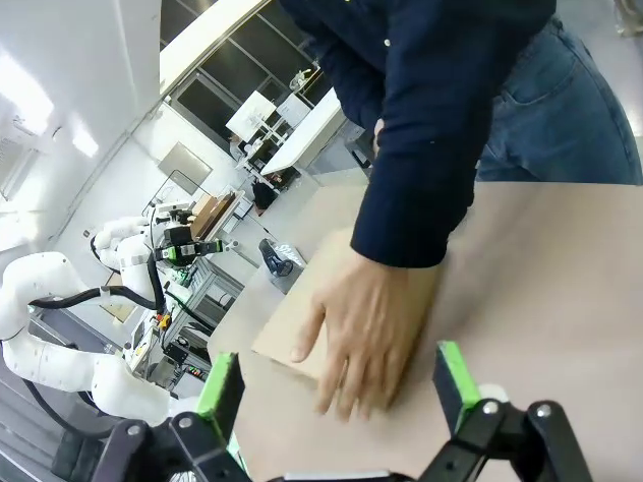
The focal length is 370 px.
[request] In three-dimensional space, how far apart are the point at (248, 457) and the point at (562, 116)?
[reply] 0.745 m
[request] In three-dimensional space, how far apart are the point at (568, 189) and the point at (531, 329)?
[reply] 0.193 m
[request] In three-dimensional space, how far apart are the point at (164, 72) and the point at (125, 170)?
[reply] 1.735 m
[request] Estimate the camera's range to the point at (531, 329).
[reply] 0.324 m
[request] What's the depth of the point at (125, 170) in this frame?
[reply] 5.387 m
